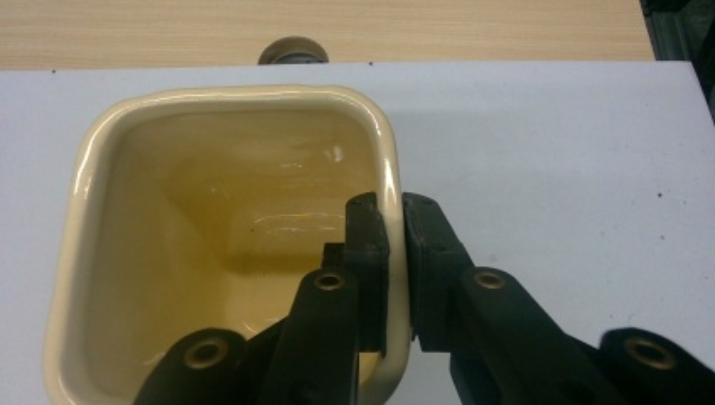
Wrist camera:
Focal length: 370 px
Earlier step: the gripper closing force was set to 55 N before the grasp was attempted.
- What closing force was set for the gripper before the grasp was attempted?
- 55 N
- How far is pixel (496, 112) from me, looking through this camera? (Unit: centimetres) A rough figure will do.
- The depth is 22 centimetres.
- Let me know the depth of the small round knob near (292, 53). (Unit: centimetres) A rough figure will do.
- That's 26 centimetres.
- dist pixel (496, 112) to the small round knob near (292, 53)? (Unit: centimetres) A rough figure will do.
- 14 centimetres
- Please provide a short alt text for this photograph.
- A robotic gripper grasps the rim of a glossy container resting on a white surface.
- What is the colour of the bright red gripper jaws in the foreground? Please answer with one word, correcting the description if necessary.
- Black
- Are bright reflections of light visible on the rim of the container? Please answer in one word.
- Yes
